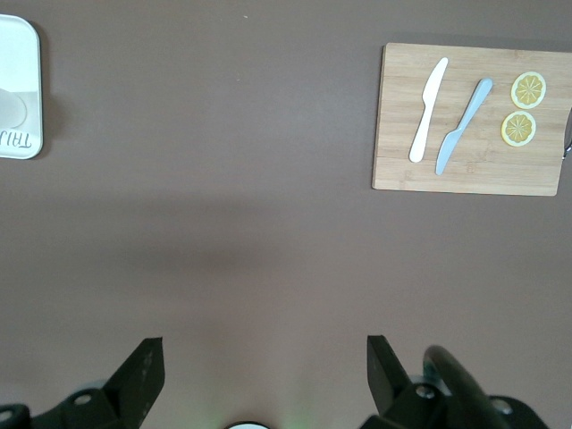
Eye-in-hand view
pixel (438, 63) depth (from camera) = 0.572 metres
Euclidean distance pixel (389, 219) to pixel (207, 351) = 0.420 metres
d(pixel (101, 210), pixel (14, 130)) = 0.187 metres
distance between pixel (438, 63) and pixel (263, 315) = 0.538 metres
depth at pixel (389, 219) = 0.624 metres
camera depth of pixel (87, 179) = 0.593 metres
estimated depth of pixel (263, 315) = 0.647 metres
